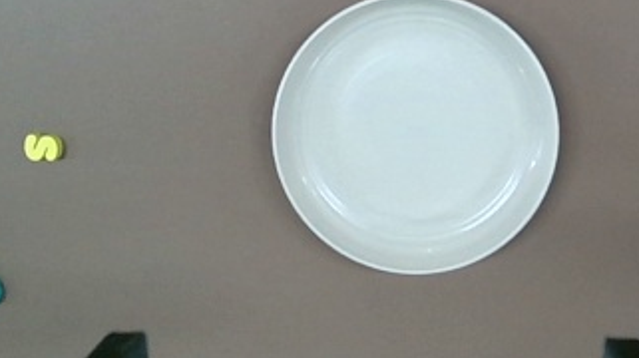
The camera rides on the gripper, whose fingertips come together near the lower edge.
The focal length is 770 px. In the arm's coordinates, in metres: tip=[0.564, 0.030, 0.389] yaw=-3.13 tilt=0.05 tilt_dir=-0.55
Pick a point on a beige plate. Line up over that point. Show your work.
Beige plate: pixel (413, 134)
Going straight down, the gripper lands at: (435, 109)
Offset right in the image ≈ -0.016 m
Offset up in the image ≈ -0.018 m
Image right, in the arm's axes = (cos(yaw), sin(yaw)) = (cos(-3.13), sin(-3.13)) = (-1.000, -0.012)
Image up, in the arm's axes = (-sin(yaw), cos(yaw)) = (0.012, -1.000)
Move = offset right * image right + offset up * image up = -0.016 * (-1.000, -0.012) + (-0.018) * (0.012, -1.000) = (0.016, 0.018) m
Goal = tip + move = (0.564, 0.030) + (0.016, 0.018) = (0.580, 0.048) m
Length of the move = sqrt(0.016^2 + 0.018^2) = 0.024 m
Already lined up (within 0.02 m)? 0.024 >= 0.02, so no
